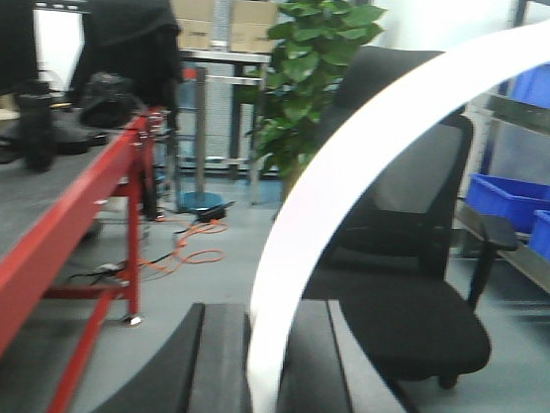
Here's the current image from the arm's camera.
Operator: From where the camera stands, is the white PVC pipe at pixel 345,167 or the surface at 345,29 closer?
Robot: white PVC pipe at pixel 345,167
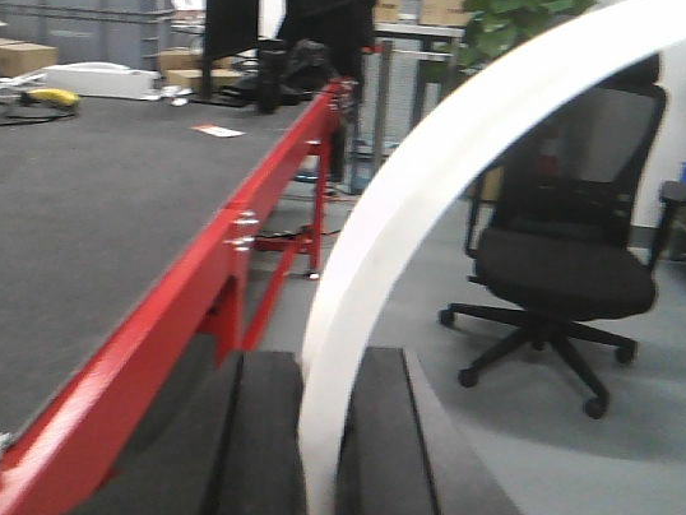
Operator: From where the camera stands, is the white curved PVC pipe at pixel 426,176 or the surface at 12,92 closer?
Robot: white curved PVC pipe at pixel 426,176
